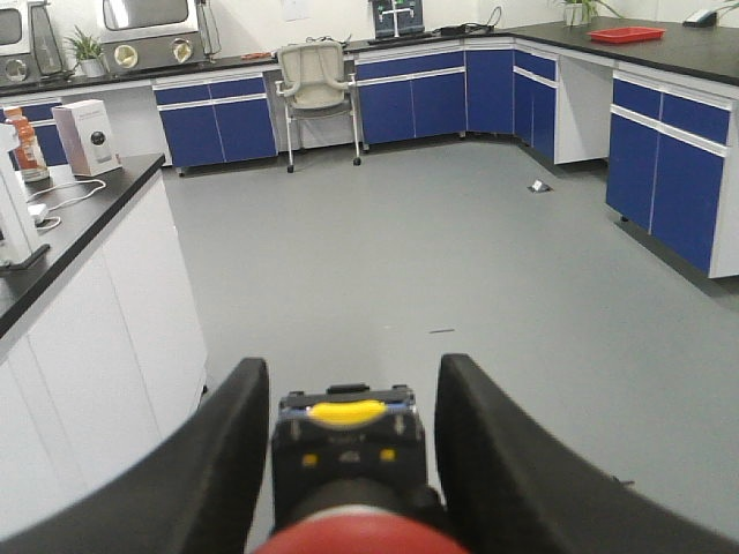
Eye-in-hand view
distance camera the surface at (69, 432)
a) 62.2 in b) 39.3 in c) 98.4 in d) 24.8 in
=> b
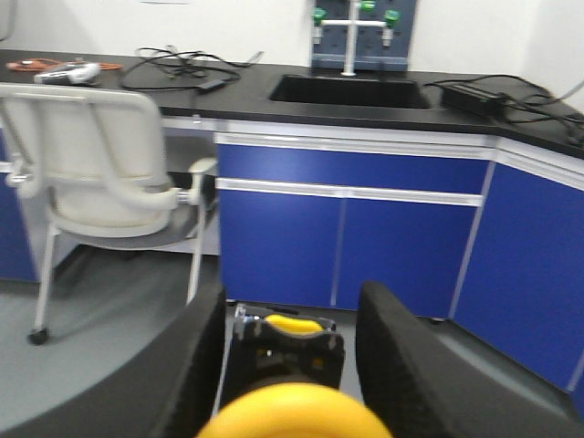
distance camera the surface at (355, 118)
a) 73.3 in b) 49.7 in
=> b
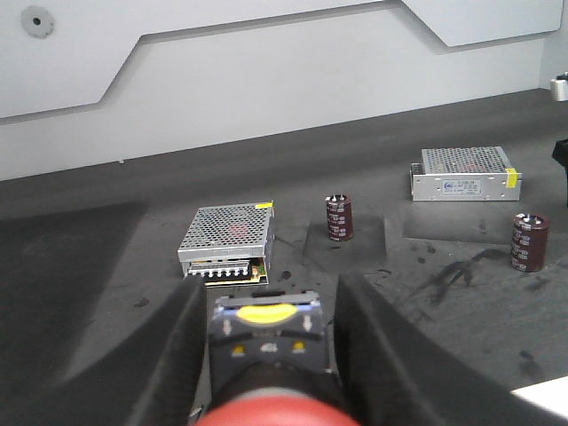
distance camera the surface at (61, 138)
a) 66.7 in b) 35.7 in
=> b
